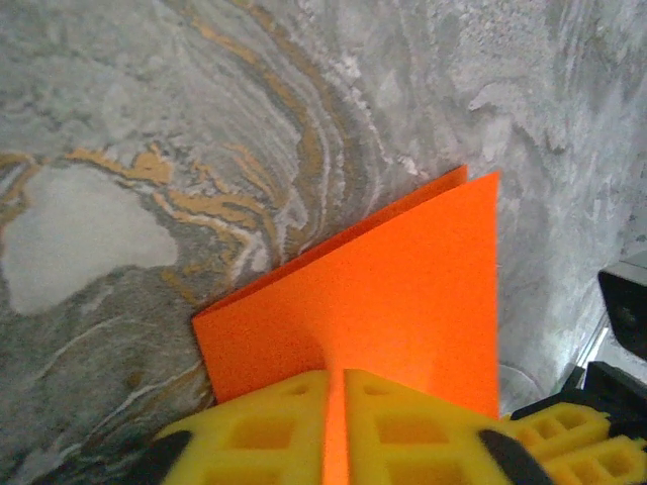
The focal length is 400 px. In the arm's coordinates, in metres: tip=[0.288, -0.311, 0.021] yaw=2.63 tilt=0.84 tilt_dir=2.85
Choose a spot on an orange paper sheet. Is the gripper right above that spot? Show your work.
Orange paper sheet: at (394, 302)
Going straight down, the gripper lands at: (316, 381)
Error right in the picture ≈ 0.023 m
Error up in the picture ≈ 0.015 m
Picture right, in the arm's axes = (cos(yaw), sin(yaw)) = (cos(2.63), sin(2.63)) = (-0.872, 0.490)
Picture up, in the arm's axes = (-sin(yaw), cos(yaw)) = (-0.490, -0.872)
Move = error right × picture right + error up × picture up = 0.023 × (-0.872, 0.490) + 0.015 × (-0.490, -0.872) = (-0.027, -0.002) m
Goal = tip + move = (0.288, -0.311) + (-0.027, -0.002) = (0.261, -0.313) m
Distance to move = √((-0.027)² + (-0.002)²) = 0.027 m
Lined up (within 0.02 m)? 0.027 ≥ 0.02, so no
